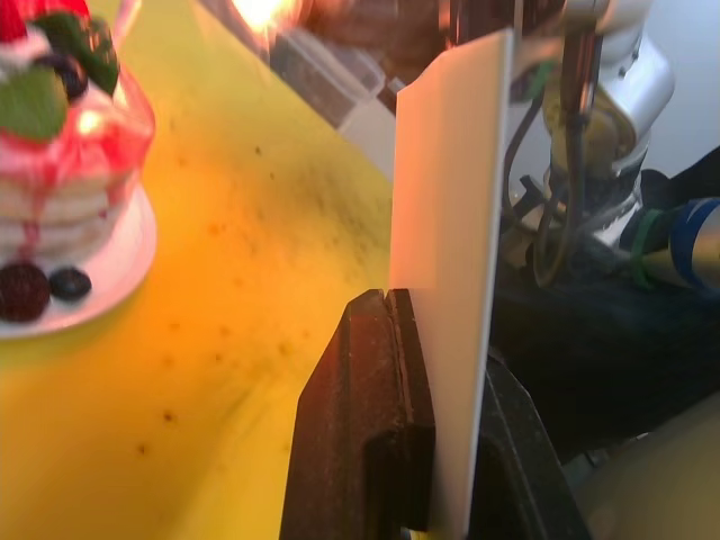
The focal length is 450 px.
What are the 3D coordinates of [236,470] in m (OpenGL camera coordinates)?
(-0.050, -0.082, -0.175)

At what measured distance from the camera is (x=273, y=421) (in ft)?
0.657

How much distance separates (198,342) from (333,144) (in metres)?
0.271

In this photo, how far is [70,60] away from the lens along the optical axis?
0.127 meters

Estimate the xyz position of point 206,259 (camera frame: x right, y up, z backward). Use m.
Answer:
(-0.082, 0.004, -0.231)

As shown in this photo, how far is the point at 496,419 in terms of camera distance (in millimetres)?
61

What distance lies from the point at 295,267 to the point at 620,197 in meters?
0.225

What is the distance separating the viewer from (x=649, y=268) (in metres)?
0.323

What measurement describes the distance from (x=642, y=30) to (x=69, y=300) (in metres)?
0.281

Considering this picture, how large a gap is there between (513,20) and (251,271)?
17.5 centimetres

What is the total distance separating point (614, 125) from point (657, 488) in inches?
7.79

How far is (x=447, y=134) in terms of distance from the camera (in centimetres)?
6.4

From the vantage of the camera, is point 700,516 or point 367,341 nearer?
point 367,341

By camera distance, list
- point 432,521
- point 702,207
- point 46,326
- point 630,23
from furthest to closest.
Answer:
point 702,207, point 630,23, point 46,326, point 432,521

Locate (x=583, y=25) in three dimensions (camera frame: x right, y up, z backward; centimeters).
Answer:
(9.5, 10.4, -19.0)

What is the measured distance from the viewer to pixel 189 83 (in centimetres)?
31.8

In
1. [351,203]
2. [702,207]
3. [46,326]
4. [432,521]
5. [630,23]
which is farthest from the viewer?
[351,203]

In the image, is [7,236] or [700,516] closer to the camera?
[7,236]

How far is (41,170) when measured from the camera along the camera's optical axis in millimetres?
121

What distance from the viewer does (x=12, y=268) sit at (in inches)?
5.46

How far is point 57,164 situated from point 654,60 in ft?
0.920

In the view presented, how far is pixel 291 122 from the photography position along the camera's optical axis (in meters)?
0.392

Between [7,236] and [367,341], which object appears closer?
[367,341]
